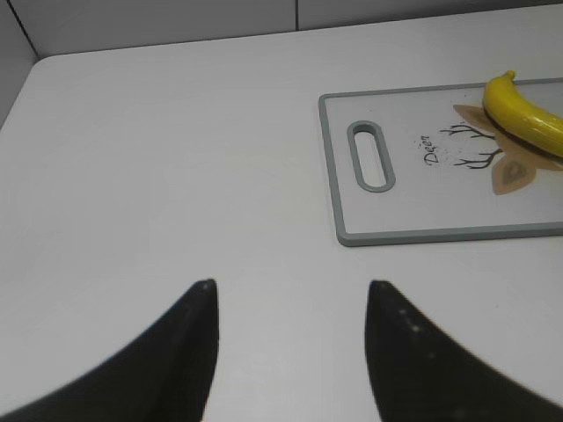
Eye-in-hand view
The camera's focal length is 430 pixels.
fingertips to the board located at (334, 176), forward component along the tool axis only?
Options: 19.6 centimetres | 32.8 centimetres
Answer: 32.8 centimetres
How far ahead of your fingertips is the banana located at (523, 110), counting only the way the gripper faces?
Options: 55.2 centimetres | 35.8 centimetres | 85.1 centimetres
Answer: 35.8 centimetres
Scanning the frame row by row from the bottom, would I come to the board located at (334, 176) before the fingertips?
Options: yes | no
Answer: no
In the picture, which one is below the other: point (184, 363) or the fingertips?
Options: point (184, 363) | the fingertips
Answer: point (184, 363)
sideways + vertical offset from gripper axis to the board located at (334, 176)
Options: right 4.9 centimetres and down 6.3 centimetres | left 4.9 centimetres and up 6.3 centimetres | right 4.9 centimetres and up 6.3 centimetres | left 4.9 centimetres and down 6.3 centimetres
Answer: right 4.9 centimetres and down 6.3 centimetres
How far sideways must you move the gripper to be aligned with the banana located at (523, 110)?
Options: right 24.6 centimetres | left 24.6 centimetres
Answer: right 24.6 centimetres
